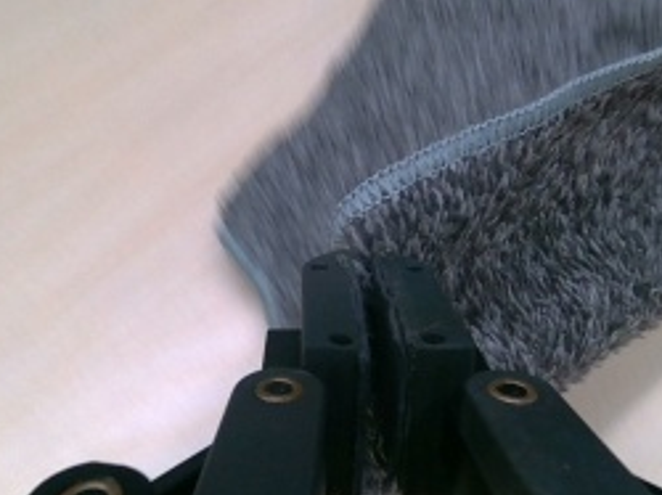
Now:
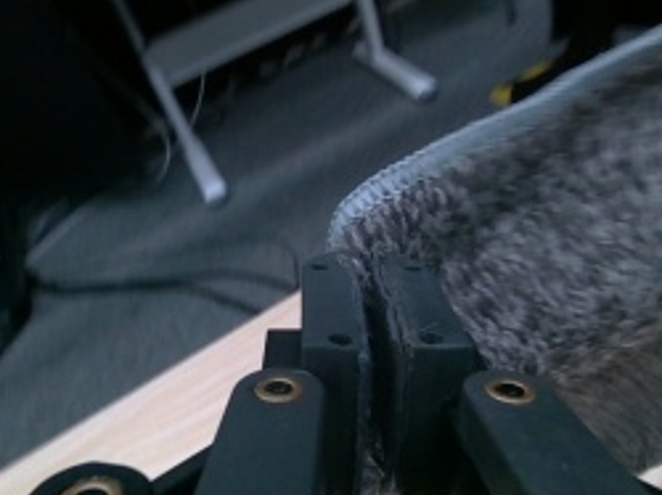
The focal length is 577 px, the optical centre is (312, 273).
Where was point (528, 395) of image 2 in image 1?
on the gripper
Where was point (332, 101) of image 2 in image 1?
out of view
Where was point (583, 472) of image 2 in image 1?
on the gripper
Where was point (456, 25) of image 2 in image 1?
out of view
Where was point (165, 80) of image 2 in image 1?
out of view
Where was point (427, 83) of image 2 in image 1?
out of view
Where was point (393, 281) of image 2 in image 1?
on the gripper
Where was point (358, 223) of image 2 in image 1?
moved
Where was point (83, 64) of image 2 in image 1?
out of view
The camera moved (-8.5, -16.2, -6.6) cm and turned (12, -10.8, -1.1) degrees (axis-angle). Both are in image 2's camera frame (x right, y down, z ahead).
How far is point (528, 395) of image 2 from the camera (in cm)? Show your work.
Match in image 1: it moves with the camera, so can't triangulate
Estimated depth ≈ 7.2 cm
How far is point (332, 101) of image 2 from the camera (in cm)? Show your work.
Match in image 1: out of view, so can't triangulate
Estimated depth ≈ 208.3 cm
